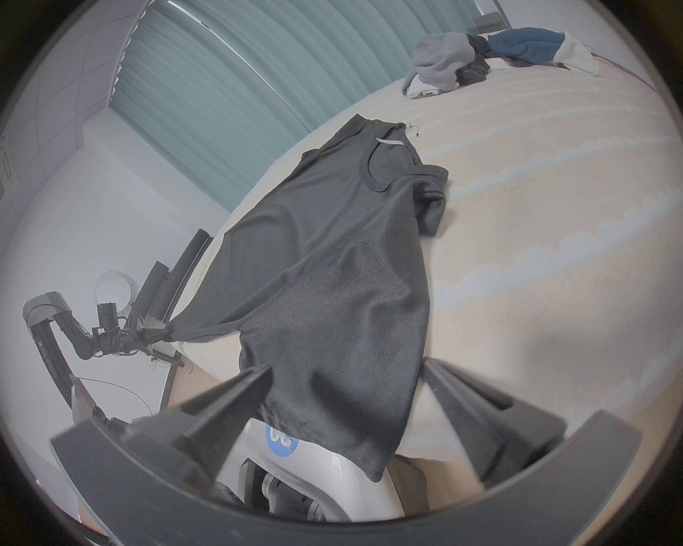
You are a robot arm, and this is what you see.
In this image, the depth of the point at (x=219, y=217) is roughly 230.5 cm.
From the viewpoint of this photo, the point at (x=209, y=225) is 217.8 cm away.
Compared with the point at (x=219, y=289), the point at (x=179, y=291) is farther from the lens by 136.9 cm.
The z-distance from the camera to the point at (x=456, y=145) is 14.9 cm.
